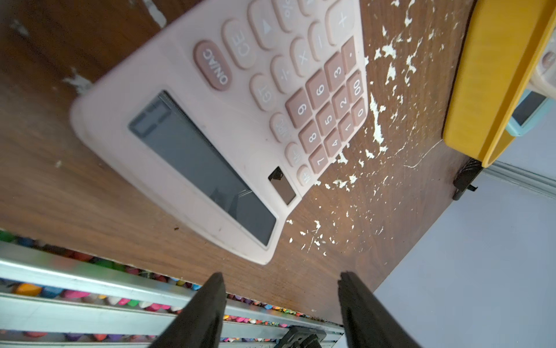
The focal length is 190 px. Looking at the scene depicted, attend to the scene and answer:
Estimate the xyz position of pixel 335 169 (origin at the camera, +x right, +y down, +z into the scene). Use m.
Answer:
(0.057, -0.002, 0.197)

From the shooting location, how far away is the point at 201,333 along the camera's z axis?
0.220ft

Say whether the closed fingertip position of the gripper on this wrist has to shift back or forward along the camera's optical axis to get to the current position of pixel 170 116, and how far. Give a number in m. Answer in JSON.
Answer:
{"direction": "back", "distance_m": 0.023}

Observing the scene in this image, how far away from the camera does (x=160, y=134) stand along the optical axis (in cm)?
7.2

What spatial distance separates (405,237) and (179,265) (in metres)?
0.543

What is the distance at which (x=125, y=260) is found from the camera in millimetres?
118

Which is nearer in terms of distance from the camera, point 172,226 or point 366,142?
point 172,226

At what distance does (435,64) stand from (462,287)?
0.635 metres

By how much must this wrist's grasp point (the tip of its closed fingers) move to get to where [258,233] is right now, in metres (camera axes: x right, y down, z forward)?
(-0.013, -0.015, 0.023)

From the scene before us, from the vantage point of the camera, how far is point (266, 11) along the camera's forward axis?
8.1 centimetres

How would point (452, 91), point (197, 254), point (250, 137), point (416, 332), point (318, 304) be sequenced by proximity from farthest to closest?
1. point (416, 332)
2. point (318, 304)
3. point (452, 91)
4. point (197, 254)
5. point (250, 137)

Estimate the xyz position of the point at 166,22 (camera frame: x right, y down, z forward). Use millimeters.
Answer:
(-47, -58, 81)

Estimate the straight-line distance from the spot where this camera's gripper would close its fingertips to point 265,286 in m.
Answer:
0.152

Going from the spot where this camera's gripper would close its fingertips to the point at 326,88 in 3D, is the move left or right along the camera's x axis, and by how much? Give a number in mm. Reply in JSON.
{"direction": "right", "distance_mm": 28}

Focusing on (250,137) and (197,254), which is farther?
(197,254)

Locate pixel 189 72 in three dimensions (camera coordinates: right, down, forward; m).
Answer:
(-0.033, -0.034, 0.072)

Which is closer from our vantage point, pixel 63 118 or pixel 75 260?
pixel 63 118

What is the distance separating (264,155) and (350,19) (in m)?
0.085

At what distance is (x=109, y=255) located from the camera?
111mm

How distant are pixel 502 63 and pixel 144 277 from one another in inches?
14.52

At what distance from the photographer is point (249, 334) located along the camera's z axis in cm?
25.5

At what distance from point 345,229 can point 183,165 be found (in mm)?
251

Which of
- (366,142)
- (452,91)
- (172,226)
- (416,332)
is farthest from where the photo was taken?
(416,332)

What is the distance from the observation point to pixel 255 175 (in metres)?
0.106

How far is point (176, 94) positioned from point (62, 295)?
0.128 m

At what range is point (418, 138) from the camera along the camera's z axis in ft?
0.893

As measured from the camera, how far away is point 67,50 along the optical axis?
0.071m
